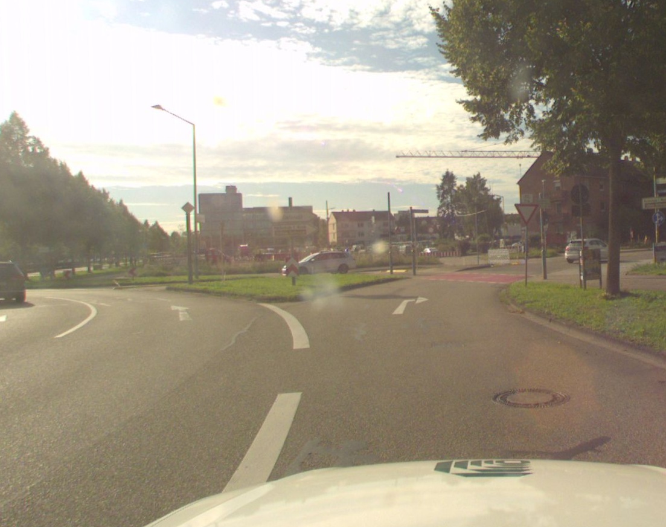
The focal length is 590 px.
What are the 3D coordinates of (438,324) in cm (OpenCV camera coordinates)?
(210, 118, 1129)

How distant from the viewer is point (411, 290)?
67.1ft

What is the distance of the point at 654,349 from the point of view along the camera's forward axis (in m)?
6.85

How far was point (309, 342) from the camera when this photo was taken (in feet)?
33.4

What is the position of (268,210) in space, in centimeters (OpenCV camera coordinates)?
(-214, -201, 2310)

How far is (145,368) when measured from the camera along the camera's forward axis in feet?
28.9

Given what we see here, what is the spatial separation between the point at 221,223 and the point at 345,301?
16877mm

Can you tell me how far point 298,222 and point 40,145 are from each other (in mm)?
46432

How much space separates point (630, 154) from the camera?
15.7 metres

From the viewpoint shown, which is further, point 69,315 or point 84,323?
point 69,315

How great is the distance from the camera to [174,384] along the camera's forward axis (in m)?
7.60

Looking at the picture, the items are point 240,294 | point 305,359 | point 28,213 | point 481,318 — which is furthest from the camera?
point 28,213

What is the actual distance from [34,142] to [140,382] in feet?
195

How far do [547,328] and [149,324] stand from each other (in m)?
8.79

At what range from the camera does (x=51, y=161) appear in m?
59.7

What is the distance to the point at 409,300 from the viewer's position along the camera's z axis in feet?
55.6

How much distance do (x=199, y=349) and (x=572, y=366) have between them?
5.96 m

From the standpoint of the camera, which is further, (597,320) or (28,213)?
(28,213)

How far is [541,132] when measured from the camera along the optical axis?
15941mm

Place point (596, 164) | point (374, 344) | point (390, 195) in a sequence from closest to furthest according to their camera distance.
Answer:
point (374, 344) → point (596, 164) → point (390, 195)

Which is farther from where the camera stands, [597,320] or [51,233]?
[51,233]

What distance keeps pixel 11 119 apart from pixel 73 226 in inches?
426

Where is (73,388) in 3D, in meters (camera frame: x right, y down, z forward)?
(-2.81, 1.40, 7.71)
